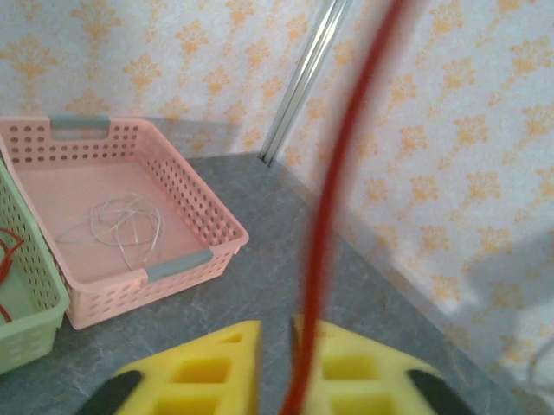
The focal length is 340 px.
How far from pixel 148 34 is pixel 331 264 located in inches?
18.15

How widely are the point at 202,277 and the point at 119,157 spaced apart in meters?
0.268

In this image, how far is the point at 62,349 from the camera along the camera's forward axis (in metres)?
0.325

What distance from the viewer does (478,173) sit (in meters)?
0.559

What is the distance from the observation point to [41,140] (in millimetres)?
464

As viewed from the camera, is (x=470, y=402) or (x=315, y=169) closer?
(x=470, y=402)

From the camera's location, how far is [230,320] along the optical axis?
428mm

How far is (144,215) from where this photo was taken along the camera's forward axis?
50.2cm

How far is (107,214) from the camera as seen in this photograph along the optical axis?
474mm

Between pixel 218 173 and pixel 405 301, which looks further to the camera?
pixel 218 173

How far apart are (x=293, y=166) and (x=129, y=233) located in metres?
0.451

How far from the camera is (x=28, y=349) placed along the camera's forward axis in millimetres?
289

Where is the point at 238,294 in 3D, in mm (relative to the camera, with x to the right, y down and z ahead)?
(-47, 117, 464)

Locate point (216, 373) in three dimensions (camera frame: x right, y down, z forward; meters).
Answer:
(-0.012, 0.035, 0.072)

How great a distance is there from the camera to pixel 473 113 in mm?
548

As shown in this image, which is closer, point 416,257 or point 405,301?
point 405,301

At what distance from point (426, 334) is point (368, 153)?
0.347 m
